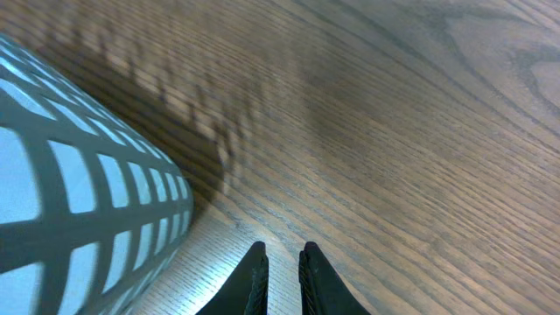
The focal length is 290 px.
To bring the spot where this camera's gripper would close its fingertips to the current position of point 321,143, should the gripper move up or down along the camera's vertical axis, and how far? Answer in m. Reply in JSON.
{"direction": "up", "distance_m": 0.047}

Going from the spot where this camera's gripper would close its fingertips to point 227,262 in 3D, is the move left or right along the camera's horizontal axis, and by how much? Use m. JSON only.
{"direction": "left", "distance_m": 0.046}

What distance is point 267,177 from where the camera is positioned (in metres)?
0.248

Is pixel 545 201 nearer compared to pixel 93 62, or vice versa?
pixel 545 201

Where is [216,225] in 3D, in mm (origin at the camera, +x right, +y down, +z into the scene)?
(-57, 58, 246)

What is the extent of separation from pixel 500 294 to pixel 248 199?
22.4cm

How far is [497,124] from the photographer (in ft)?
0.801

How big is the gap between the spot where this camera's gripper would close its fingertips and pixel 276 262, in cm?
15.6

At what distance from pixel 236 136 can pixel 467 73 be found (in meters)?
0.212

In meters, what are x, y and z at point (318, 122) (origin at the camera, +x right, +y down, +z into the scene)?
(0.032, -0.031, 0.251)

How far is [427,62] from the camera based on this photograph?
0.251 metres

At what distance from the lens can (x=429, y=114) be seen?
9.74 inches

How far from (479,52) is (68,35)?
380 millimetres

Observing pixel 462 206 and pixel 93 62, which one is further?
pixel 93 62

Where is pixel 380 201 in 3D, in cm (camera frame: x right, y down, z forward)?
(8.4, 3.7, 24.3)

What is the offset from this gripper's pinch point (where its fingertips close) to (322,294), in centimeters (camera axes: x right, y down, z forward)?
(1.0, -0.4, -3.4)

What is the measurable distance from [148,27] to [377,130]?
9.12 inches

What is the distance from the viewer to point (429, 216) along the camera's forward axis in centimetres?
24.0

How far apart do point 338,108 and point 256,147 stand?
3.12 inches

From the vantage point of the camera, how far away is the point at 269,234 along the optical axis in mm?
244

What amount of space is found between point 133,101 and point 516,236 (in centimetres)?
35.3

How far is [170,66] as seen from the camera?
260mm

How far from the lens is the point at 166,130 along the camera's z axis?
0.255m

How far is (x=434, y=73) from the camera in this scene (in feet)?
0.821
